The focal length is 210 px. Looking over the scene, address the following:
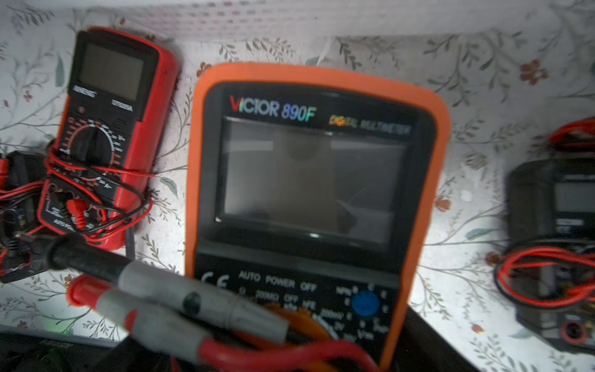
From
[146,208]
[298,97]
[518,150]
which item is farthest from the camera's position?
[146,208]

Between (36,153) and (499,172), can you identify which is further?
(36,153)

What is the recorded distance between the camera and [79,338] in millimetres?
234

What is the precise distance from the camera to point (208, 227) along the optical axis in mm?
72

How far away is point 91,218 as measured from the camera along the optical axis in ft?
0.607

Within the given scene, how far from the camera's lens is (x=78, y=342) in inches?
9.22

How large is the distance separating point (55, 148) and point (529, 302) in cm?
41.0

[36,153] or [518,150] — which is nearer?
[518,150]

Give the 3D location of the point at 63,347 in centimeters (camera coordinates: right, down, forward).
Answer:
(-27.0, 17.4, 23.3)

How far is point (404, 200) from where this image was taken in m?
0.068

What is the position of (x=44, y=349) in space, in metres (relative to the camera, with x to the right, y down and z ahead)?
(-0.294, 0.177, 0.233)

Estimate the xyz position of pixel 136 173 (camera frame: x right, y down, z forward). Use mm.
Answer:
(-150, -11, 189)

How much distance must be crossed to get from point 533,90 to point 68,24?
449mm

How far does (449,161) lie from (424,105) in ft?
0.500

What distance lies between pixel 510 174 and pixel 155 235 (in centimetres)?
32.9

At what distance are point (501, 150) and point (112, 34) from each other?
35.0 cm

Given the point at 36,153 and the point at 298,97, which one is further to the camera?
the point at 36,153

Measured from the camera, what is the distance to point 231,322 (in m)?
0.060

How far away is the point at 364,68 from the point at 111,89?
0.226 metres

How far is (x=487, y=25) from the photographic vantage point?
16.7 cm

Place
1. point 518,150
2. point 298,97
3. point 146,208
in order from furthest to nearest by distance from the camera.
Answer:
1. point 146,208
2. point 518,150
3. point 298,97

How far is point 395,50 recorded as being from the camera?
18.4 cm

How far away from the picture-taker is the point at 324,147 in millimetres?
69
